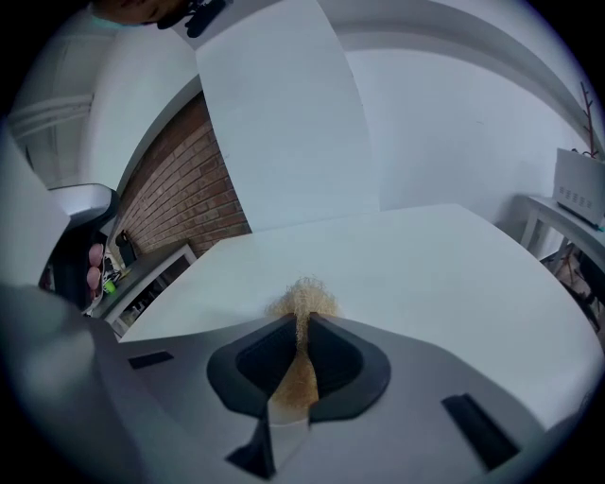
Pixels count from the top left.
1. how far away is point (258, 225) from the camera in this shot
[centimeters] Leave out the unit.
45.7
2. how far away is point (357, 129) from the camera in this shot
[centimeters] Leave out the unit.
26.8
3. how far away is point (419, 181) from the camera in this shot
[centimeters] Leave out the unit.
36.0
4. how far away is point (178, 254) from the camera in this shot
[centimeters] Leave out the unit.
76.5
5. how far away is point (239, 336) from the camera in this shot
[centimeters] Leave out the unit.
6.3
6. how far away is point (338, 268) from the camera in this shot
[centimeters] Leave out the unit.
22.2
